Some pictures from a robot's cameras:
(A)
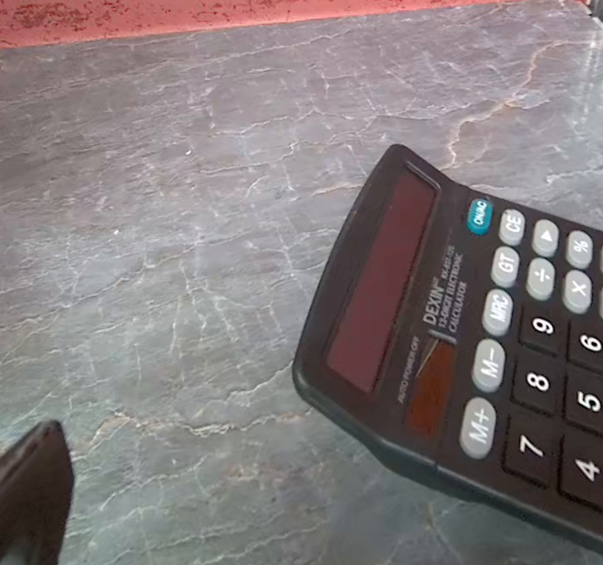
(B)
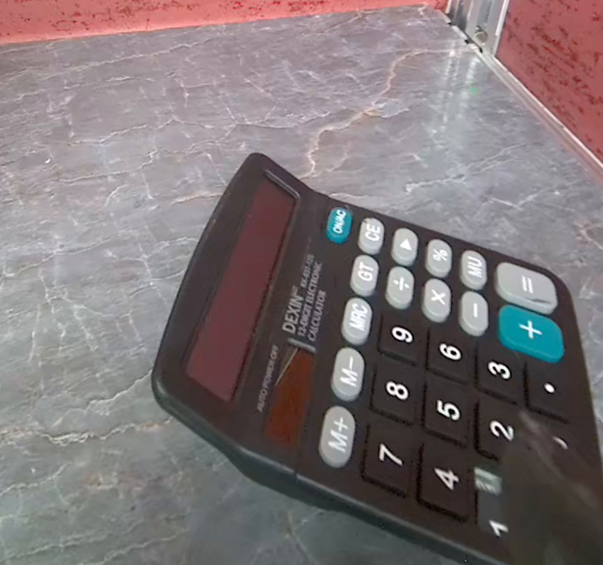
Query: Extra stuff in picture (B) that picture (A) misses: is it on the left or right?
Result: Right
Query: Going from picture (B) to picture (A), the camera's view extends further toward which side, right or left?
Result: Left
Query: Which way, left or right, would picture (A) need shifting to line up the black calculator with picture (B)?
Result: Left
